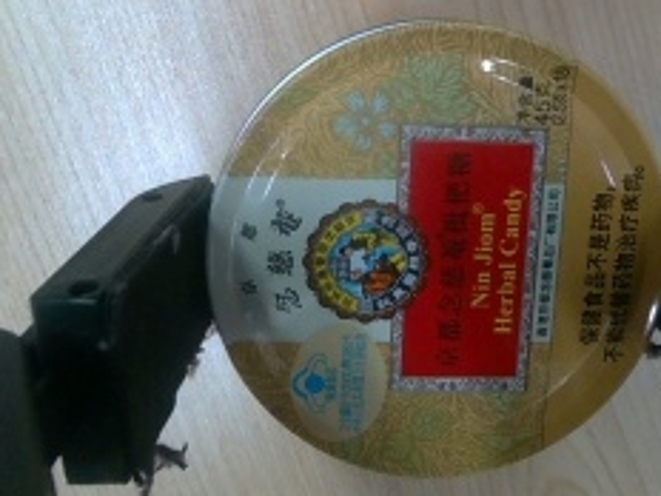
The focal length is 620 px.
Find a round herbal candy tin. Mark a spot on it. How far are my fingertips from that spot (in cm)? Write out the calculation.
Where the fingertips would meet: pixel (418, 226), depth ≈ 11.2 cm
Round herbal candy tin: pixel (440, 249), depth ≈ 7.9 cm
Ahead = object depth − fingertip depth = 7.9 − 11.2 = -3.3 cm
Right of the fingertips ≈ 0.0 cm
Down from the fingertips ≈ 0.1 cm
Distance = √(ahead² + right² + down²) = √((-3.3)² + 0.0² + 0.1²) = 3.3 cm
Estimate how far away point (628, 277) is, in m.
0.083
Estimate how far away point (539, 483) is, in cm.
14.5
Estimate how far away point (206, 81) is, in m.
0.126
